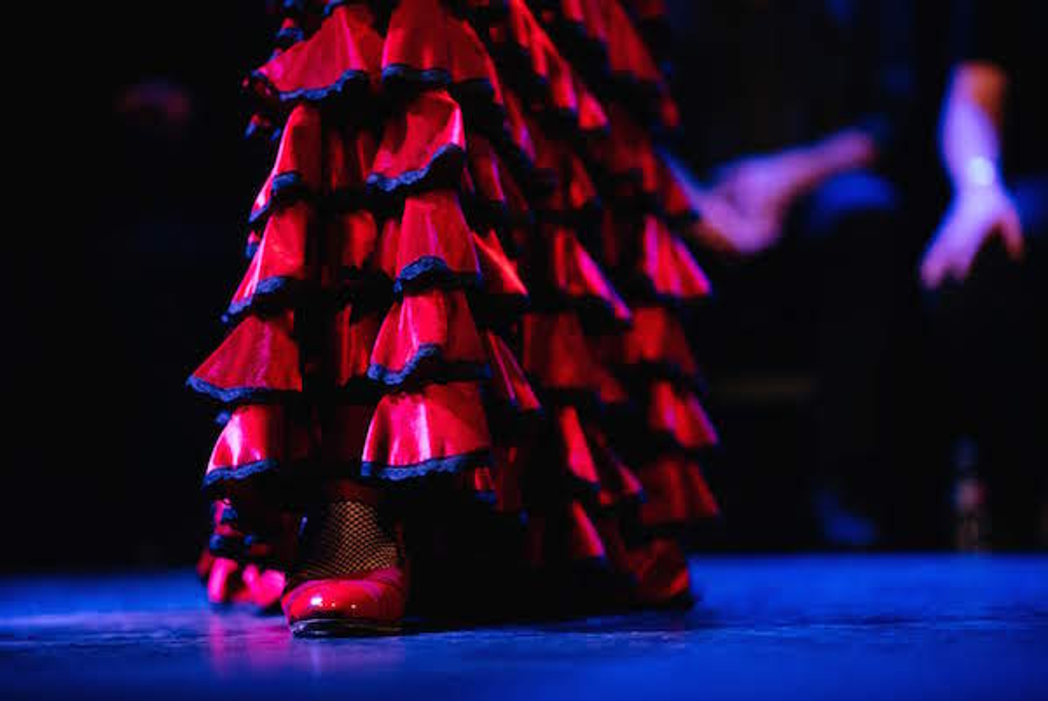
Please tell me the depth of the red high-heeled shoe as seen from the camera. -> The depth is 1.43 m.
